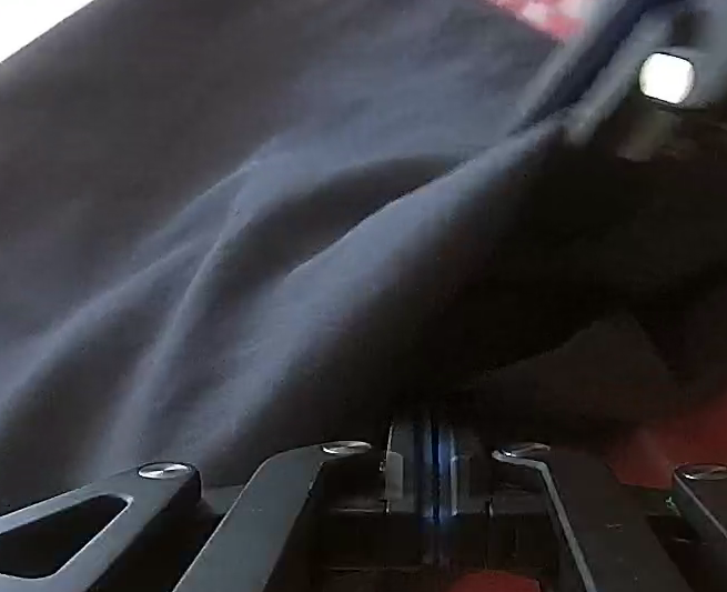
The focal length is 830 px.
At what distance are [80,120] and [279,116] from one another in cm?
6.4

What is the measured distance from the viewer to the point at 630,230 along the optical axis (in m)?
0.154

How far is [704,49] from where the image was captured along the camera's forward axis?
4.23 inches

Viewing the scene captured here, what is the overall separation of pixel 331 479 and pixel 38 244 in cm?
15.0

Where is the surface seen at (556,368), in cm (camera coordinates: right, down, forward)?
(3.5, 1.3, 14.8)

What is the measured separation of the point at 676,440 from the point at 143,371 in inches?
4.41

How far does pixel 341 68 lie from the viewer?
24.4 cm

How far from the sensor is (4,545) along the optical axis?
0.079 metres

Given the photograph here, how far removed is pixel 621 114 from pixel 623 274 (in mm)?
40

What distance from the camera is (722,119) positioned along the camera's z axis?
0.106m

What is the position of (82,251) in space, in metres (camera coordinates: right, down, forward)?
(-0.077, -0.011, 0.219)

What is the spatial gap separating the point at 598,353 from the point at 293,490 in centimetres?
7.6

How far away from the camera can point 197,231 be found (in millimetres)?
206

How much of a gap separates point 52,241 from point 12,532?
0.156 metres

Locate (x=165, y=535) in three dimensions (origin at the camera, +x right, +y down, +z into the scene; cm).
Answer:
(-2.2, 2.6, 8.7)

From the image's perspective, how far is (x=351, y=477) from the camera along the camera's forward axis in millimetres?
111

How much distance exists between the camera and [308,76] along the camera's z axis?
9.74 inches

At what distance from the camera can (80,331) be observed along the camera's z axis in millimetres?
185
